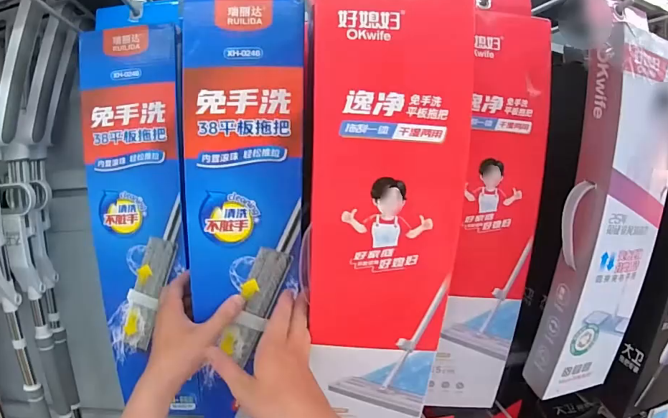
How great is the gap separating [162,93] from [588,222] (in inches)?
20.78

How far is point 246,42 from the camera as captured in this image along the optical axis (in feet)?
1.386

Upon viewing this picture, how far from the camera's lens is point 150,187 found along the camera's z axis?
1.703 ft

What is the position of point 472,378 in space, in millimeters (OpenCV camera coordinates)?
(220, 254, 622)

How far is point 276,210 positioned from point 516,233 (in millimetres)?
314

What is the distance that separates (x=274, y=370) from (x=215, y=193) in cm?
19.7

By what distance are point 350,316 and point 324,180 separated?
0.146m

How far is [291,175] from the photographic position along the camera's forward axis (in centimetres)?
46.7

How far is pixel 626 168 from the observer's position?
421 millimetres

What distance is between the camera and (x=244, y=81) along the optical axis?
0.433 meters

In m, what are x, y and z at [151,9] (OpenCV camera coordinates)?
(-0.241, -0.281, 0.527)

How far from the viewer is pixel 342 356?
1.536ft

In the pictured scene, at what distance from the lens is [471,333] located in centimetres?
59.9

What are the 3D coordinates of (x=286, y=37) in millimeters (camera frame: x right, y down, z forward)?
(-45, -177, 429)

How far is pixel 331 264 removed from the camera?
1.416 feet

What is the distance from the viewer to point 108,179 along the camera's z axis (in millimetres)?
509

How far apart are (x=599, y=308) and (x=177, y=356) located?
20.47 inches
